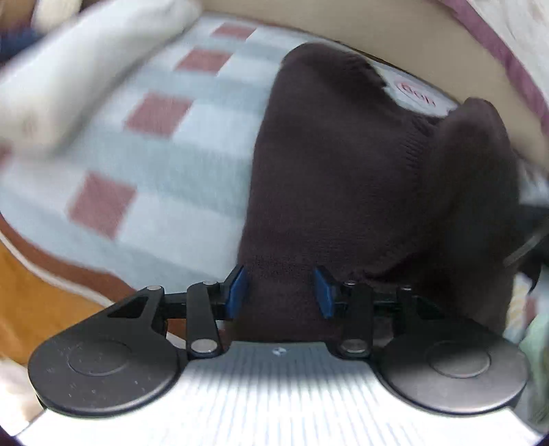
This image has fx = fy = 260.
Check whether the distance from the camera to the bed at (395, 41) is below 0.6 meters.
yes
What's the camera's distance to point (170, 125)?
0.239 meters
is point (331, 128) nearer to camera compared to point (456, 61)
yes
